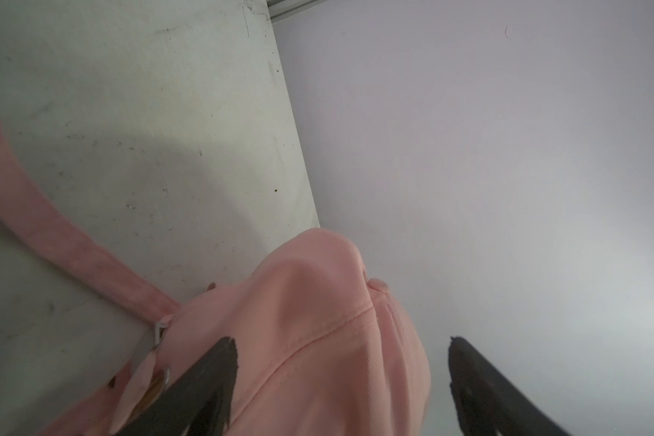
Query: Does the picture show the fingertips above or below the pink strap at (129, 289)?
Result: below
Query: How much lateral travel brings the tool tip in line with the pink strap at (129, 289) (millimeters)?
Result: left 113
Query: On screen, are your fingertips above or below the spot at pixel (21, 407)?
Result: above
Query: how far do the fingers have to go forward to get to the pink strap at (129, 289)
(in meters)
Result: 0.036
